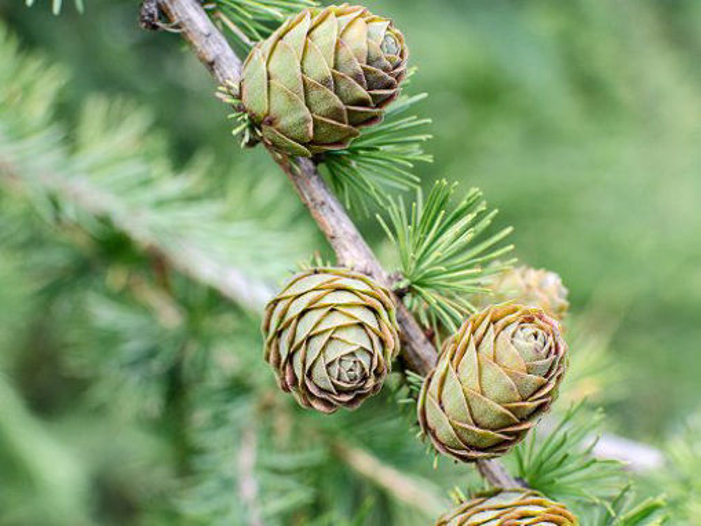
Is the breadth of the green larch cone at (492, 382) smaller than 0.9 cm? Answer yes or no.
No.
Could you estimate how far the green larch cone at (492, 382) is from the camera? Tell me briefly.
The green larch cone at (492, 382) is at a depth of 0.185 m.
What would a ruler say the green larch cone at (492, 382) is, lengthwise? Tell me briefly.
At full length, the green larch cone at (492, 382) measures close to 0.028 m.
